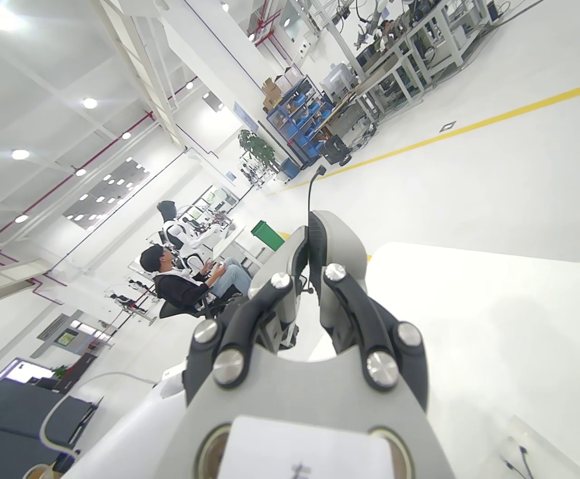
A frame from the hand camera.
[request] How far does the camera sit from pixel 473,20?
[reply] Depth: 2.81 m.
[request] How far does the camera sit from pixel 474,88?
[reply] Depth: 2.16 m.
[request] How far does the camera sit from pixel 387,142?
[reply] Depth: 2.88 m.
[request] How far does the camera sit from pixel 544,190?
[reply] Depth: 1.03 m.
[request] How far does the camera sit from pixel 278,292?
[reply] Depth: 0.08 m.
